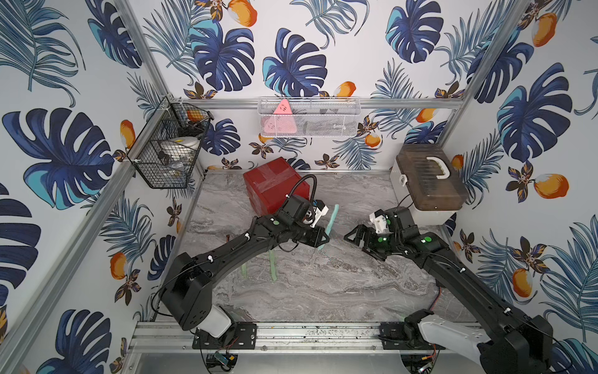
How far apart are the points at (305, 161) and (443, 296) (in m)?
0.836
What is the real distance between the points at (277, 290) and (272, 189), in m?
0.376
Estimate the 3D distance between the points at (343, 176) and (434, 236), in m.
0.702
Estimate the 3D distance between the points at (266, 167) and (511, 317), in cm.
81.2
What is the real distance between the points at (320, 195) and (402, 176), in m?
0.383
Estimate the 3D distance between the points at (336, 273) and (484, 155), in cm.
70.1
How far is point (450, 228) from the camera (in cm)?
105.7
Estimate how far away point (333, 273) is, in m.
0.901
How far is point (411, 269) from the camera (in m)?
0.906
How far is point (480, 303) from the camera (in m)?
0.445
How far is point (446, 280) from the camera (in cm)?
50.5
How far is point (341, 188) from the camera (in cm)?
117.7
